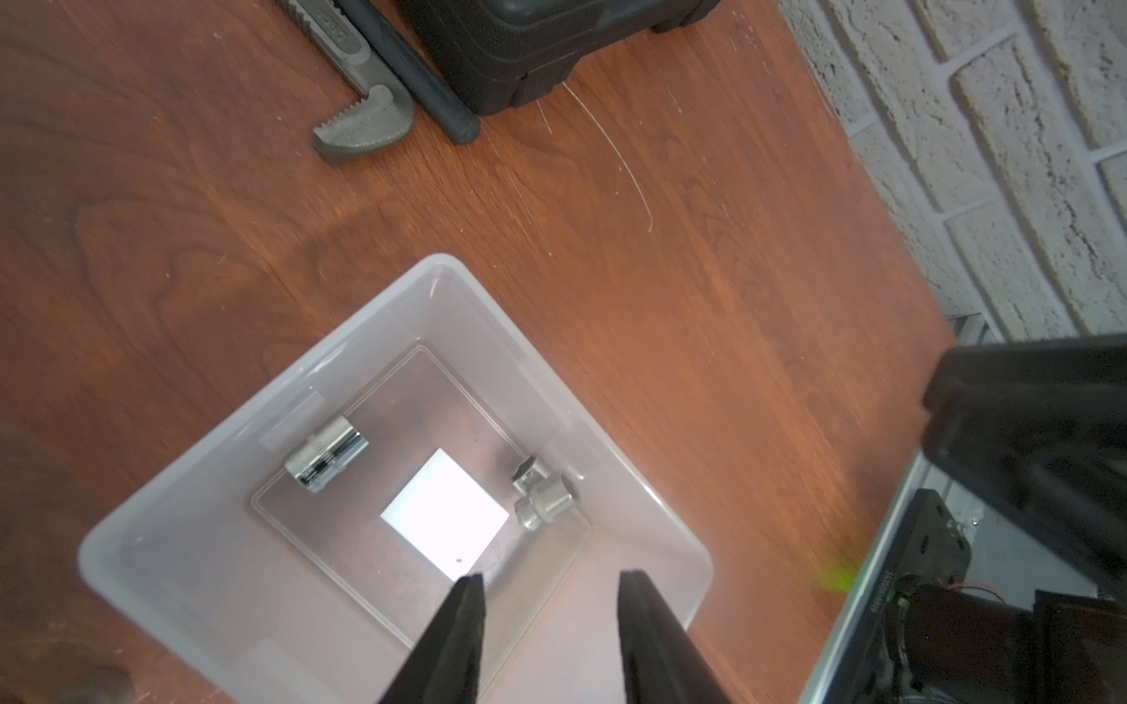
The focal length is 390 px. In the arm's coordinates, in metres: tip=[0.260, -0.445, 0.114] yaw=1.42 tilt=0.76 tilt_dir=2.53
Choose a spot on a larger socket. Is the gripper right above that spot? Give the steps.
Larger socket: at (327, 454)
Going straight down, the gripper lands at: (472, 518)
Error right in the picture ≈ -0.060 m
Error up in the picture ≈ 0.028 m
Picture right, in the arm's axes = (cos(yaw), sin(yaw)) = (cos(1.42), sin(1.42)) = (0.150, 0.989)
Picture up, in the arm's axes = (-sin(yaw), cos(yaw)) = (-0.989, 0.150)
Move = error right × picture right + error up × picture up = -0.060 × (0.150, 0.989) + 0.028 × (-0.989, 0.150) = (-0.037, -0.055) m
Goal = tip + move = (0.260, -0.445) + (-0.037, -0.055) = (0.223, -0.500) m
Length of the move = √((-0.037)² + (-0.055)²) = 0.066 m
Lined up (within 0.02 m)? 0.066 ≥ 0.02, so no
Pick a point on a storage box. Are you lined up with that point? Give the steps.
Storage box: at (427, 273)
Going straight down, the gripper lands at: (472, 518)
Error right in the picture ≈ -0.032 m
Error up in the picture ≈ 0.080 m
Picture right, in the arm's axes = (cos(yaw), sin(yaw)) = (cos(1.42), sin(1.42)) = (0.150, 0.989)
Picture up, in the arm's axes = (-sin(yaw), cos(yaw)) = (-0.989, 0.150)
Move = error right × picture right + error up × picture up = -0.032 × (0.150, 0.989) + 0.080 × (-0.989, 0.150) = (-0.084, -0.020) m
Goal = tip + move = (0.260, -0.445) + (-0.084, -0.020) = (0.176, -0.465) m
Length of the move = √((-0.084)² + (-0.020)²) = 0.086 m
Lined up (within 0.02 m)? 0.086 ≥ 0.02, so no
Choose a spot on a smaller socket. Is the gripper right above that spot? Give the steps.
Smaller socket: at (545, 494)
Going straight down, the gripper lands at: (472, 518)
Error right in the picture ≈ 0.030 m
Error up in the picture ≈ 0.010 m
Picture right, in the arm's axes = (cos(yaw), sin(yaw)) = (cos(1.42), sin(1.42)) = (0.150, 0.989)
Picture up, in the arm's axes = (-sin(yaw), cos(yaw)) = (-0.989, 0.150)
Move = error right × picture right + error up × picture up = 0.030 × (0.150, 0.989) + 0.010 × (-0.989, 0.150) = (-0.005, 0.031) m
Goal = tip + move = (0.260, -0.445) + (-0.005, 0.031) = (0.255, -0.414) m
Length of the move = √((-0.005)² + 0.031²) = 0.031 m
Lined up (within 0.02 m)? 0.031 ≥ 0.02, so no
